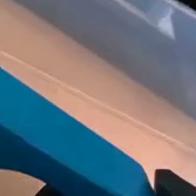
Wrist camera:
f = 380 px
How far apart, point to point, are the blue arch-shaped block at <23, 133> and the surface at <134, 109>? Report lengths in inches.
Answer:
4.7 in
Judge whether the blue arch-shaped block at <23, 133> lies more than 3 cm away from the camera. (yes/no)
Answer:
yes
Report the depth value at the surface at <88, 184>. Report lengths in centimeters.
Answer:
8.6 cm
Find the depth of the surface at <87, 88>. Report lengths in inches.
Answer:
7.5 in
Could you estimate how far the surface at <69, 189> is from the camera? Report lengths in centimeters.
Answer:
8.6 cm
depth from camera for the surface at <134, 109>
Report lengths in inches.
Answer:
7.7 in
